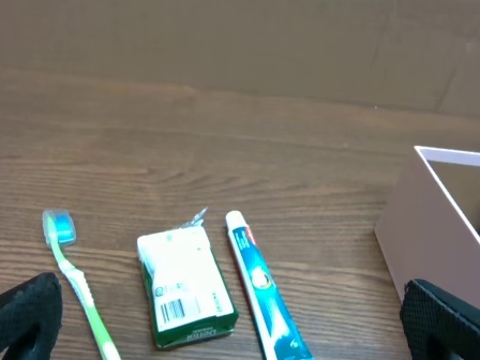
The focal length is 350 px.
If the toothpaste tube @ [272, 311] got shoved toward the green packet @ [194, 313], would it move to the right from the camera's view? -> no
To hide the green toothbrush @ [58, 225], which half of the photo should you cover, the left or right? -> left
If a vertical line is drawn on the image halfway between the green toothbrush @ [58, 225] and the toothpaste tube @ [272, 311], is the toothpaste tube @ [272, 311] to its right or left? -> right
